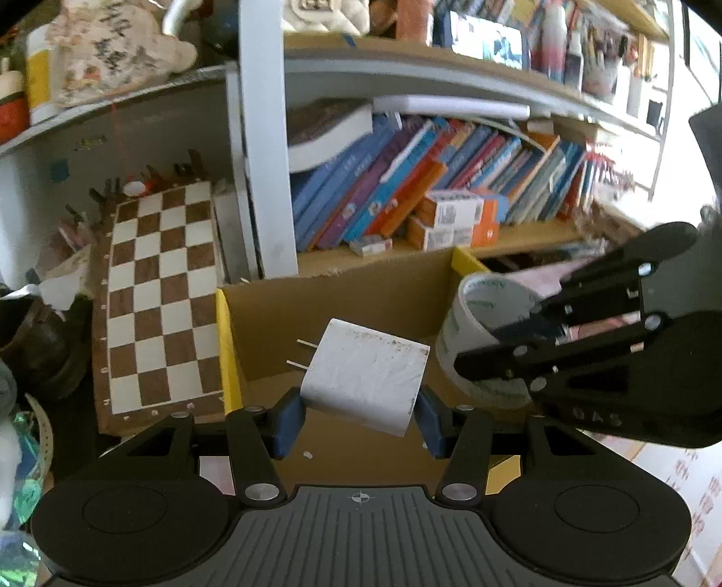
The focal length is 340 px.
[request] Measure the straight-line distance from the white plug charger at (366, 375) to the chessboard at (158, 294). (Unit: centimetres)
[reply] Roughly 25.3 centimetres
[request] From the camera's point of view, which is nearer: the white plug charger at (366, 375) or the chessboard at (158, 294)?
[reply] The white plug charger
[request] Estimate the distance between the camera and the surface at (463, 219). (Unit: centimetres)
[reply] Roughly 46.7 centimetres
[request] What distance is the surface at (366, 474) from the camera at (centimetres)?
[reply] Roughly 26.1 centimetres
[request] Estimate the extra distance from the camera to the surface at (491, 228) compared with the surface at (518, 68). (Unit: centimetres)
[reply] Roughly 15.7 centimetres
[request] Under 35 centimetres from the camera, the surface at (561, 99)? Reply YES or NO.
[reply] NO
